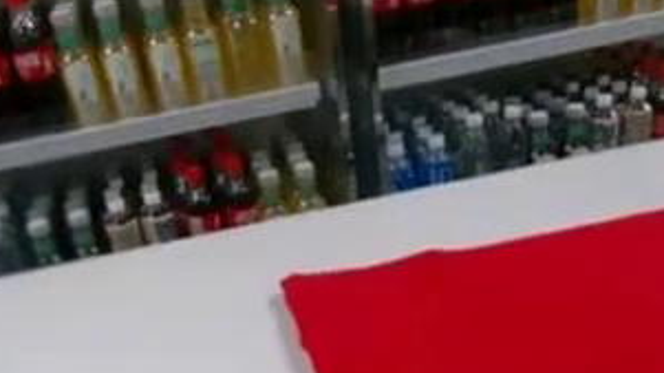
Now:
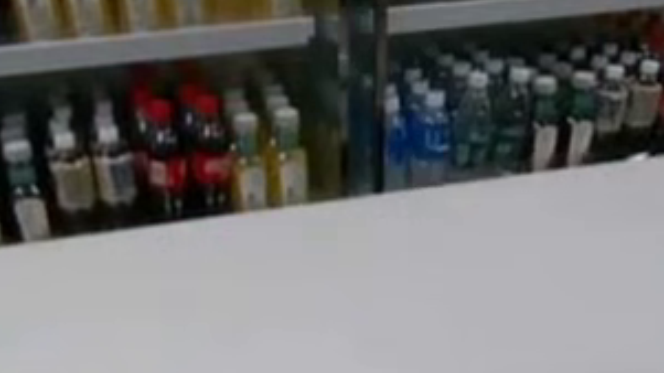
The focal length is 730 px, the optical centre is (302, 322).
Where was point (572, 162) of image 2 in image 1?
hidden
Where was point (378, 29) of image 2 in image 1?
[372, 87]
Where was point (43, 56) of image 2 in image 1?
[94, 138]
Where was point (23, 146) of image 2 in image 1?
[83, 214]
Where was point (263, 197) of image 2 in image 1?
hidden
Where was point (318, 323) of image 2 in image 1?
[236, 297]
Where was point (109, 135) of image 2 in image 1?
[153, 198]
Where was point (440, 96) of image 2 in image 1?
[440, 138]
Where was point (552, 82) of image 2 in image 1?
[544, 116]
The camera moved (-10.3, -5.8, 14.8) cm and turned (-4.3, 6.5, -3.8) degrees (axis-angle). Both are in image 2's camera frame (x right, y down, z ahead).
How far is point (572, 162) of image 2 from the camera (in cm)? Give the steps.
In image 1: hidden, so can't triangulate
Estimated depth ≈ 138.5 cm
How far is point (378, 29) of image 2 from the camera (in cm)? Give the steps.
In image 1: (372, 87)
Lens distortion: small
Corrected for the turn = (372, 87) rotated by (4.3, -6.5, 3.8) degrees = (307, 29)
Shift in x = 307 − 378 = -71 px
Pixels from centre = 307 − 302 = 5 px
Depth = (focal length × move right − pixels from centre × move ahead) / shift = (730 × (-10.3) − 5 × 14.8) / (-71) = (-7519 − 74) / (-71) = -7593 / (-71) = 106.9 cm
